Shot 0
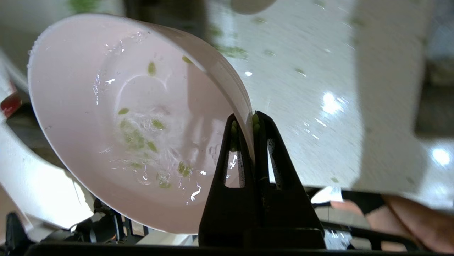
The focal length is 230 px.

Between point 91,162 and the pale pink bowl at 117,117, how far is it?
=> roughly 0.040 m
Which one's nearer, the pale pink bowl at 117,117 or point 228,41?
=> the pale pink bowl at 117,117
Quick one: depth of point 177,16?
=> roughly 0.367 m
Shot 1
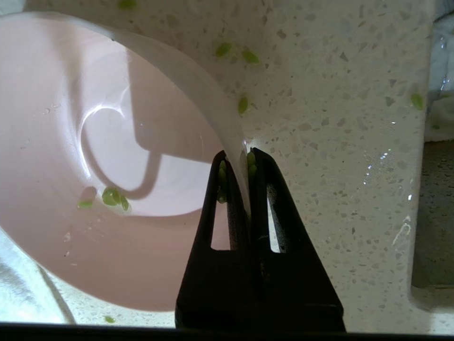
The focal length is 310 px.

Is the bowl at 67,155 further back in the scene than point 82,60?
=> yes
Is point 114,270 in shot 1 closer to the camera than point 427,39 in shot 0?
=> yes
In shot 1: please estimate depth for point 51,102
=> roughly 0.156 m
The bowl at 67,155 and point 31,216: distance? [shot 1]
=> roughly 0.038 m
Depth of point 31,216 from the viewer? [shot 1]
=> roughly 0.164 m
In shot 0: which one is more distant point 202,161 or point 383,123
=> point 383,123
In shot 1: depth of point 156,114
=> roughly 0.161 m
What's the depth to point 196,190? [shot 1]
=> roughly 0.177 m
